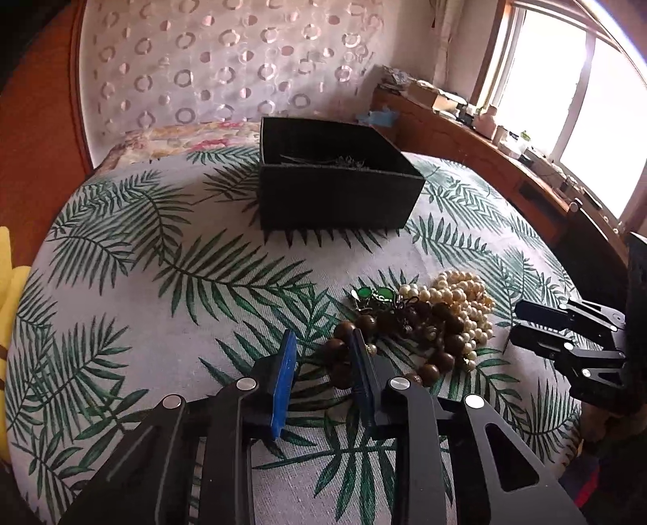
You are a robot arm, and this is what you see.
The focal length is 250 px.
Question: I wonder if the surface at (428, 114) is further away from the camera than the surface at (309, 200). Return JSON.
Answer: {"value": true}

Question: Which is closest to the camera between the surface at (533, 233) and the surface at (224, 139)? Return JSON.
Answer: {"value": "surface at (533, 233)"}

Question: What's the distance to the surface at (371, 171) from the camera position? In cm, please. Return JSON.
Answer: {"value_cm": 16.2}

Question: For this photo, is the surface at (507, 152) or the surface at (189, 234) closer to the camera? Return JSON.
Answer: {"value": "surface at (189, 234)"}

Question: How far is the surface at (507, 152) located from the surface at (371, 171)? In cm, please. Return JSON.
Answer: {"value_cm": 144.9}

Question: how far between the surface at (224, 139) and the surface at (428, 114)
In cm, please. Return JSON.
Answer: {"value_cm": 132.2}

